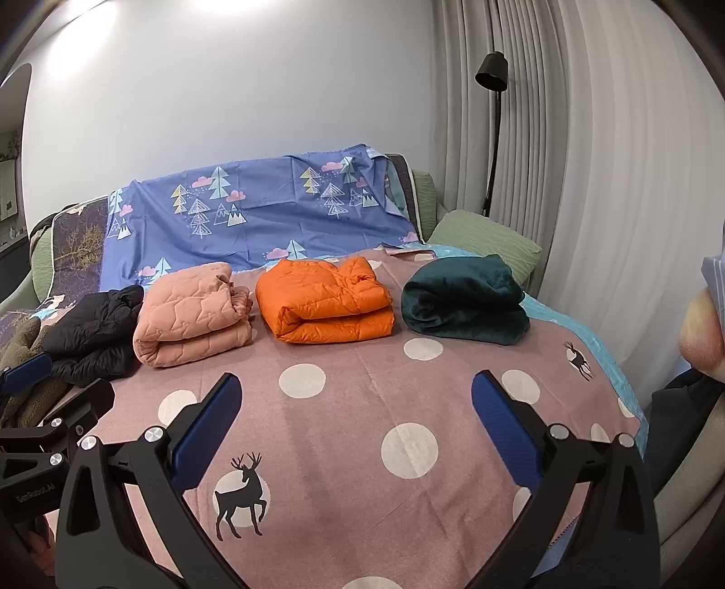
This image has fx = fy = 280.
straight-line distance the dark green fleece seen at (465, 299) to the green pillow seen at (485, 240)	60.1 centimeters
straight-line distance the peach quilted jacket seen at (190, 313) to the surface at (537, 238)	109.7 centimeters
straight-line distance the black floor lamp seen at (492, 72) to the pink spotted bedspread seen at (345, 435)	109.1 centimeters
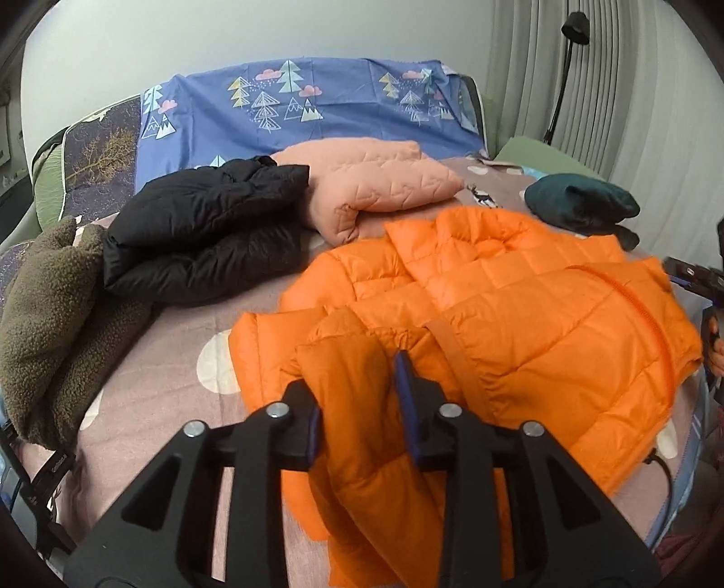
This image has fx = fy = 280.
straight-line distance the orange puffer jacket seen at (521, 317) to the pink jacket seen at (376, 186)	23.4 centimeters
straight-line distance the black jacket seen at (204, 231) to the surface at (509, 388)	27.4 centimeters
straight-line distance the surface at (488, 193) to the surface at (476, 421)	72.7 centimeters
